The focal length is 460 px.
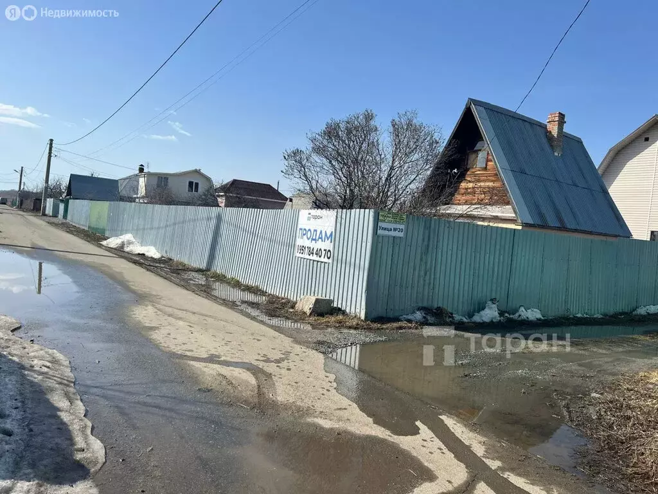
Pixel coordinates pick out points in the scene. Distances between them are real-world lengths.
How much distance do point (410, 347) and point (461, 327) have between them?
2422mm

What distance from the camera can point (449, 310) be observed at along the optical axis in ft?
33.8

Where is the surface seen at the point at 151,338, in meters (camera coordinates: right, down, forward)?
(-2.65, 1.36, 6.94)

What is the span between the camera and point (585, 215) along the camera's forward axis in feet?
55.6

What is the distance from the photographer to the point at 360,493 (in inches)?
132

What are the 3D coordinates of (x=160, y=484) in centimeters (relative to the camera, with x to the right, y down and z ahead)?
(-117, 164, 321)

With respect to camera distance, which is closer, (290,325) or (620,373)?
(620,373)

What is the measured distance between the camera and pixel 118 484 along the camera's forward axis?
124 inches

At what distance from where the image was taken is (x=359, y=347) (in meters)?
7.62

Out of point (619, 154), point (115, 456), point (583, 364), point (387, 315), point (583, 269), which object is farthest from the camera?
point (619, 154)

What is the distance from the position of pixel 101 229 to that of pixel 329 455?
2947 cm

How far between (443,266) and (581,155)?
43.8ft

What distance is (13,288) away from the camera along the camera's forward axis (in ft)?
31.5

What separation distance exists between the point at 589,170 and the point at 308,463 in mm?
19751

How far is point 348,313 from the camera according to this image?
934cm

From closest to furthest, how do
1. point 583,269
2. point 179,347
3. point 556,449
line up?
point 556,449
point 179,347
point 583,269

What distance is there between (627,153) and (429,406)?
24.6m

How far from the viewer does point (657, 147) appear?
22.7 metres

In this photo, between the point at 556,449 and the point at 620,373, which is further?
the point at 620,373

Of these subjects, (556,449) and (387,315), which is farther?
(387,315)

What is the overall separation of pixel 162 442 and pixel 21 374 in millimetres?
2100

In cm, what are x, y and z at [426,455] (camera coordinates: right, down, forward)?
(84, 181, 402)

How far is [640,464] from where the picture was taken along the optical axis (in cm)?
406
